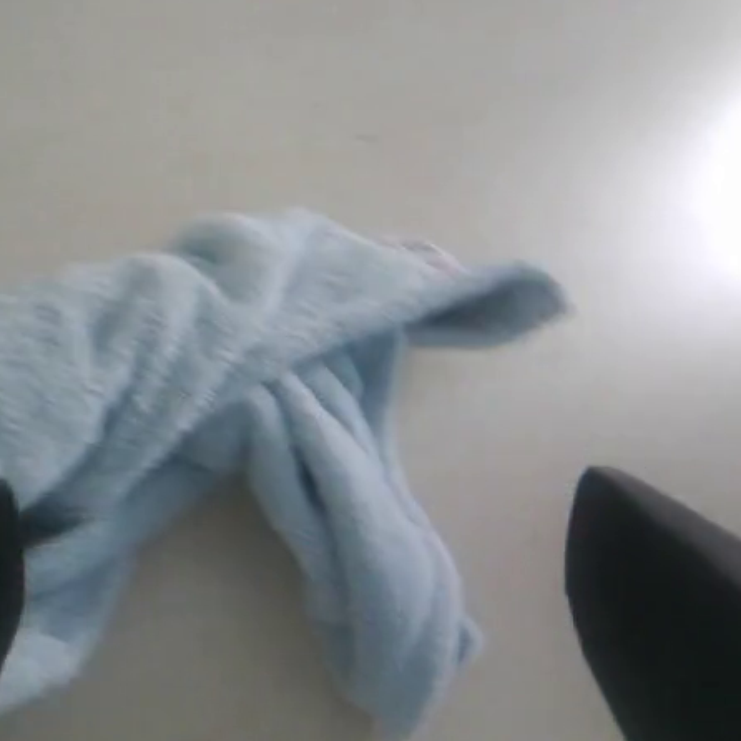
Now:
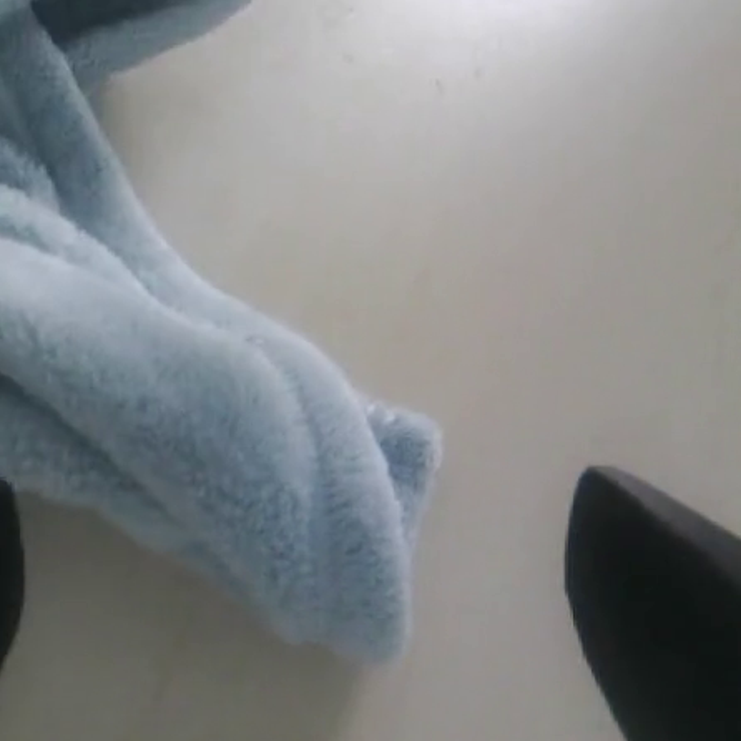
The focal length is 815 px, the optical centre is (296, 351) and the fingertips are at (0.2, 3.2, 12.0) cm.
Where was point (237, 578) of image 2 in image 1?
[354, 656]
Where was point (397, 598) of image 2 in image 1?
[426, 710]
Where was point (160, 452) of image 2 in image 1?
[369, 577]
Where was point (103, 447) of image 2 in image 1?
[344, 560]
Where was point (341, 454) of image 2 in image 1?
[440, 624]
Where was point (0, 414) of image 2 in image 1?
[309, 517]
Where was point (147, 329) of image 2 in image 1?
[390, 513]
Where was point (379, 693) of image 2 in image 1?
out of view
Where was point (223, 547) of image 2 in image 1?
[361, 636]
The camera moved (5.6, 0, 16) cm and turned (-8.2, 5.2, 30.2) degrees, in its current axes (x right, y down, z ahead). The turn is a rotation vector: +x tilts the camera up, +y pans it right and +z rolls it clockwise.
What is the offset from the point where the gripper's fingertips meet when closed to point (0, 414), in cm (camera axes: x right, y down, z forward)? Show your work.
Same point in image 1: (309, 517)
Lens distortion: small
Without the rotation = (309, 517) rotated by (8.2, -5.2, -30.2) degrees = (289, 394)
Parallax in x = 289 - 0 = 289 px
Pixels from centre = 289 - 296 = -7 px
Depth = (focal length * move right - pixels from centre * move ahead) / parallax = (815 * 5.6 - (-7) * 16) / 289 = (4564 - (-112)) / 289 = 4676 / 289 = 16.2 cm
Right of the camera = (x - centre x) * depth / focal length = (0 - 296) * 16.2 / 815 = -5.9 cm
Down from the camera = (y - centre y) * depth / focal length = (414 - 351) * 16.2 / 815 = 1.3 cm
Offset = (right, down, depth) - fingertips = (-5.9, 1.3, 16.2) - (0.2, 3.2, 12.0) = (-6.1, -1.9, 4.2) cm
Between the fingers? no
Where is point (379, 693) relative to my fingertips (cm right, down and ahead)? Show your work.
Same point in image 1: out of view, so can't triangulate
Depth by eye ≈ 19.6 cm
Right of the camera = (x - centre x) * depth / focal length = (379 - 296) * 19.6 / 815 = 2.0 cm
Down from the camera = (y - centre y) * depth / focal length = (693 - 351) * 19.6 / 815 = 8.2 cm
Offset = (right, down, depth) - fingertips = (2.0, 8.2, 19.6) - (0.2, 3.2, 12.0) = (1.8, 5.0, 7.6) cm
Between the fingers? no
